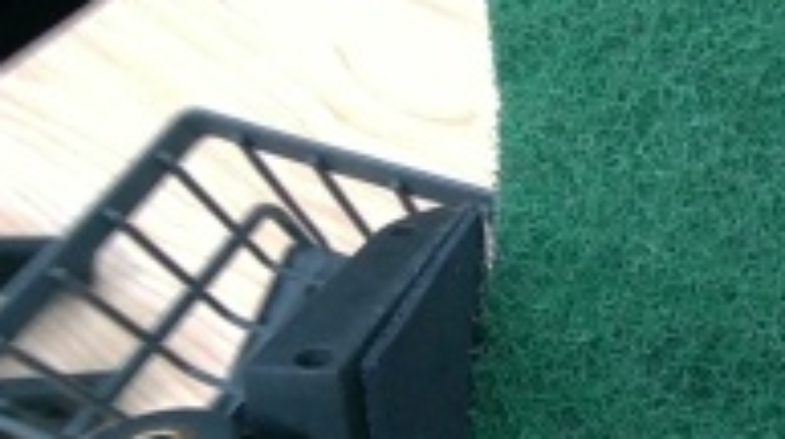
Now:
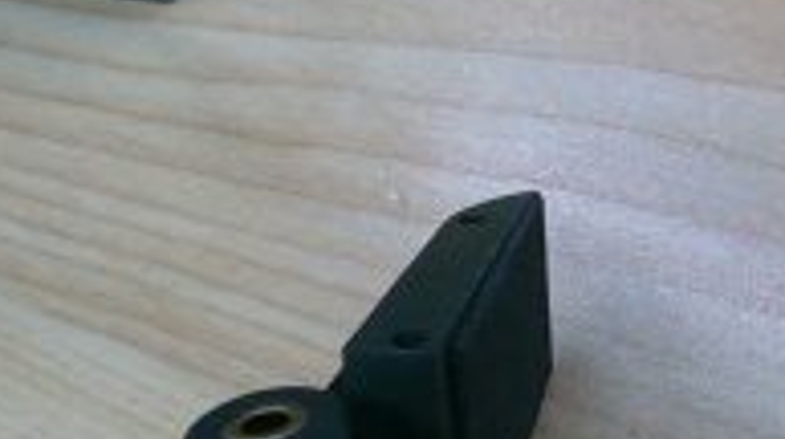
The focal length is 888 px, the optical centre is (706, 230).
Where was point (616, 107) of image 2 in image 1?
out of view
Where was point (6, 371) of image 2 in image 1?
out of view
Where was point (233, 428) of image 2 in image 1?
on the gripper
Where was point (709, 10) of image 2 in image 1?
out of view
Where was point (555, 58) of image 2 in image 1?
out of view
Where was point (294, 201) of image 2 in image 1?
out of view
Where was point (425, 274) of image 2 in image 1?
on the gripper
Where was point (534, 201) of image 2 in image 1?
on the gripper
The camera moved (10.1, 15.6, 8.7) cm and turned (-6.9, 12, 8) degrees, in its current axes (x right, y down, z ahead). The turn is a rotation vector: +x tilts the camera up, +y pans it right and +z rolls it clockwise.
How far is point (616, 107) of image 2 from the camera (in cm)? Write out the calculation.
Match in image 1: out of view, so can't triangulate
Depth ≈ 12.8 cm
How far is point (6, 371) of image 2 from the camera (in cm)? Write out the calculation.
Match in image 1: out of view, so can't triangulate
Depth ≈ 11.1 cm
